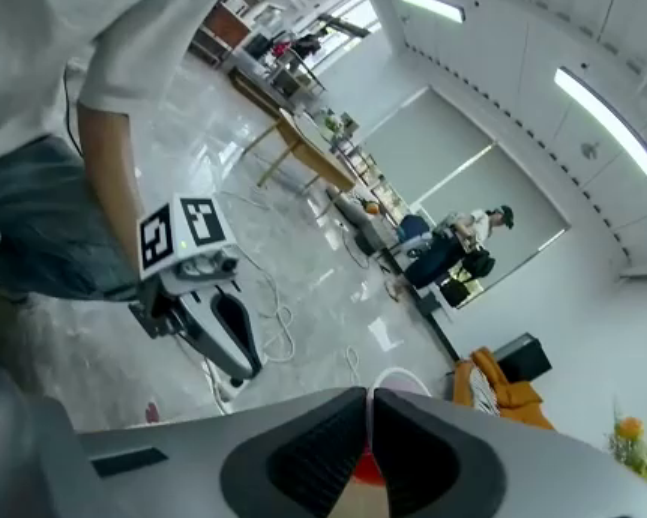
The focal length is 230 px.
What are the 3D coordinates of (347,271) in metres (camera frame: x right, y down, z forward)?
(0.196, 0.098, 1.878)

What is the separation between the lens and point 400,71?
381.5cm

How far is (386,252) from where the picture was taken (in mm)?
3433

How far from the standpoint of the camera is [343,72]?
15.095 ft

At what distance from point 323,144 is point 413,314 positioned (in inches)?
84.12

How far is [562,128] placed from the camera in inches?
65.57

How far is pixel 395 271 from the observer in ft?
11.08

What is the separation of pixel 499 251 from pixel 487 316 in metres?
1.00

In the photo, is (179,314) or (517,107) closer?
(179,314)

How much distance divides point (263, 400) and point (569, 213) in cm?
403.2

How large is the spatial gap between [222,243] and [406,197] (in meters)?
3.92

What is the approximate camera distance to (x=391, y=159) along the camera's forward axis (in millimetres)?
3919

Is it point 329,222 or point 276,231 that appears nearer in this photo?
point 276,231

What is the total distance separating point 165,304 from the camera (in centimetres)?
22.3

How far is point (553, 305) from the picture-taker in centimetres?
206.7

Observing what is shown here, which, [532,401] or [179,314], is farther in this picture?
[532,401]

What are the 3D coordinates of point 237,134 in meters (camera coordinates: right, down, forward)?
(-0.802, -1.123, 1.960)
